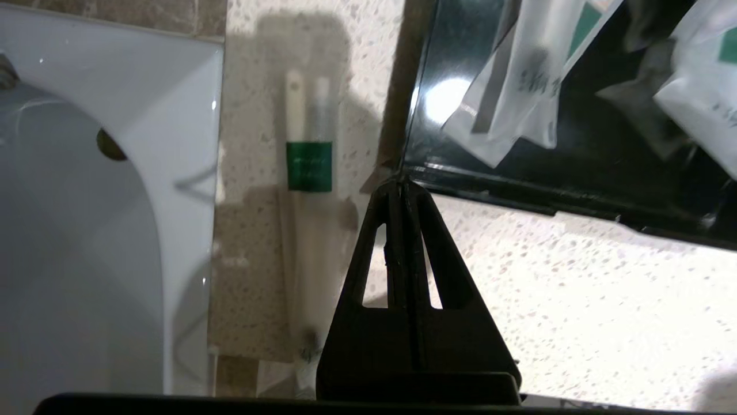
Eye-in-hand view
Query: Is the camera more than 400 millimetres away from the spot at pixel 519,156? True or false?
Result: False
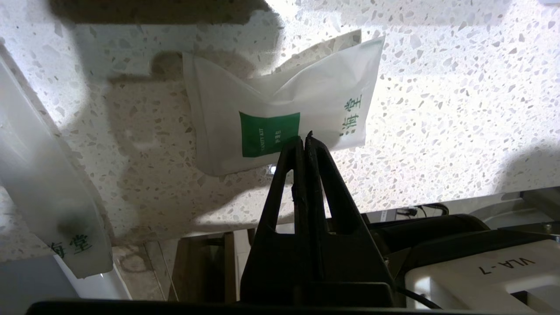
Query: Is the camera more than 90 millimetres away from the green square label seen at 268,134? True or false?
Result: True
